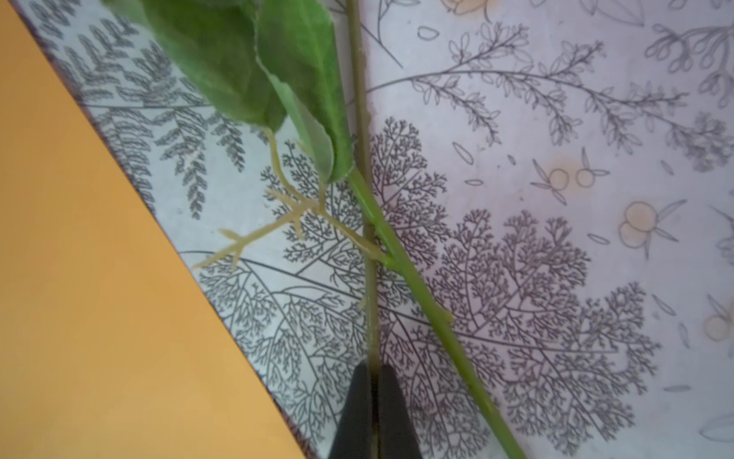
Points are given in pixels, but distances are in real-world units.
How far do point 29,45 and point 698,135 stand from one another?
22.5cm

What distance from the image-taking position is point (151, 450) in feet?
0.339

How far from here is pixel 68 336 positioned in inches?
4.02

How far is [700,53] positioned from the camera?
94mm

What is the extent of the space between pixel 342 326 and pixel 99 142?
0.322 ft

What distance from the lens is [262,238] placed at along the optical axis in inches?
3.92

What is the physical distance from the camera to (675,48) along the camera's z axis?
95 mm

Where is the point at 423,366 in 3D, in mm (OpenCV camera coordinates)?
(19, 43, 101)

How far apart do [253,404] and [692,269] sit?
155 millimetres

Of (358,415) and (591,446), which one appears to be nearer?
(358,415)

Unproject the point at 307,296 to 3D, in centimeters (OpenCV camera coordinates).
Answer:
(-2.0, 2.1, 10.0)

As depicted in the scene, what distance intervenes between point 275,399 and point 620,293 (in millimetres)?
121

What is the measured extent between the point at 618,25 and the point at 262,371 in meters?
0.163

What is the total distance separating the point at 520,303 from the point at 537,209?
3.0 centimetres

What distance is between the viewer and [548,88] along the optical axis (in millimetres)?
96

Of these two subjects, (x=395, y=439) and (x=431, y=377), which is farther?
(x=431, y=377)

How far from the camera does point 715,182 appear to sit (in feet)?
0.316

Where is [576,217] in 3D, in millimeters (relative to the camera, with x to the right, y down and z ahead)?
(71, -4, 98)

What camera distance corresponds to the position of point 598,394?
0.100 metres

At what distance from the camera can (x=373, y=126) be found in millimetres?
97
